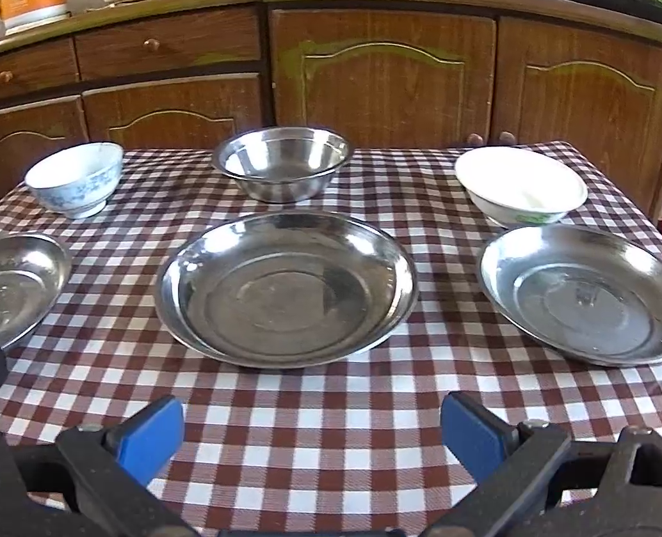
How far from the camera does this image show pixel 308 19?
0.703 metres

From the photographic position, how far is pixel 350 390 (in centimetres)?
31.3

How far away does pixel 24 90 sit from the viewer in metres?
0.797

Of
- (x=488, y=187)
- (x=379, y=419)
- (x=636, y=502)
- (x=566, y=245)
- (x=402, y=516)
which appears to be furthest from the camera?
(x=488, y=187)

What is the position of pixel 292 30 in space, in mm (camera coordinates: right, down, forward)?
(-59, -394, 715)

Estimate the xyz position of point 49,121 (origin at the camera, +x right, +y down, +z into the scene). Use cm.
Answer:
(-57.9, -31.3, 82.9)

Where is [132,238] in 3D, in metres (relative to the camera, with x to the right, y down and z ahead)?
(-0.215, -0.034, 0.487)

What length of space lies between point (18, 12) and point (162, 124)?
503mm

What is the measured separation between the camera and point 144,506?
0.059m

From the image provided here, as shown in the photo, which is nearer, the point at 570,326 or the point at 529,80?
the point at 570,326

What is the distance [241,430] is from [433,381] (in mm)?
133

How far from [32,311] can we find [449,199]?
1.537 feet

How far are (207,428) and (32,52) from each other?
2.896ft

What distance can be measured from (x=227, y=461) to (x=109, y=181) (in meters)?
0.382

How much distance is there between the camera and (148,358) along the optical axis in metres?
0.341

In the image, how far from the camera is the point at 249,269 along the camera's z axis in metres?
0.430

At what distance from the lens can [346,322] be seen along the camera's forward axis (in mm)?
373

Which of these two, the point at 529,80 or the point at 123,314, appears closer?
the point at 123,314

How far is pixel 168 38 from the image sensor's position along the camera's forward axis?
73.8 centimetres

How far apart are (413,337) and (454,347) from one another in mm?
32

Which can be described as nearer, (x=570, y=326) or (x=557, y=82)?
(x=570, y=326)

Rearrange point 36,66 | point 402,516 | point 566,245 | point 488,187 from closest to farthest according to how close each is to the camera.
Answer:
point 402,516 → point 566,245 → point 488,187 → point 36,66

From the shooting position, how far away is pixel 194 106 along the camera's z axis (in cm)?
81.0
